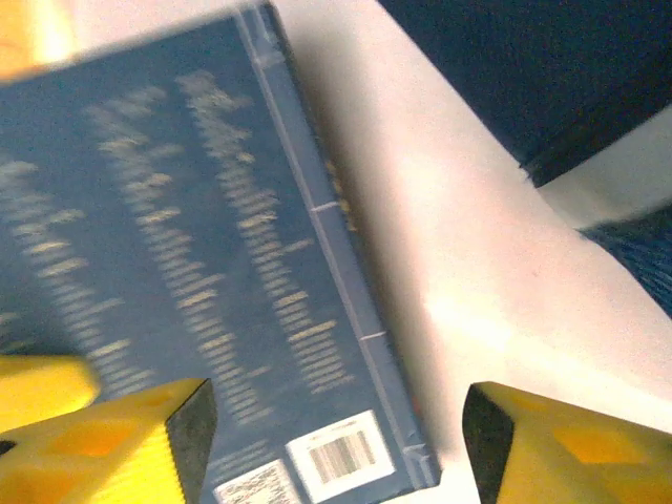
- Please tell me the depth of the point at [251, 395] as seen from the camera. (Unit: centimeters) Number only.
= 14.4
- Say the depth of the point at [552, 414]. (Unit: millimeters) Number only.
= 73
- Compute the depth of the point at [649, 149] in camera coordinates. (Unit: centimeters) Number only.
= 6.3
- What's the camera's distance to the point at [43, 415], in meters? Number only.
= 0.123
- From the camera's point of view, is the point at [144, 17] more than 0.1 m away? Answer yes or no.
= Yes
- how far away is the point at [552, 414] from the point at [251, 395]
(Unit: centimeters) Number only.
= 10.0
